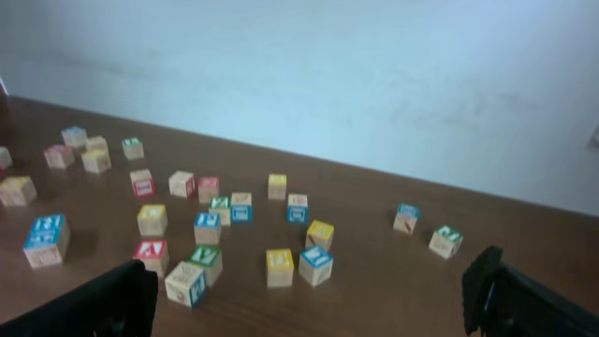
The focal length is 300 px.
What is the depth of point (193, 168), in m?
0.602
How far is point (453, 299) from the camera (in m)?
0.375
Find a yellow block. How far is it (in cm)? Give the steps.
Location: (279, 258)
Edge pixels: (267, 259), (292, 259)
Span in the image = 292 - 267 = 25 px
Physical span ≈ 3.1 cm
Depth = focal length × physical span / span in the image = 300 × 3.1 / 25 = 37.2 cm
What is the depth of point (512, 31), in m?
0.498
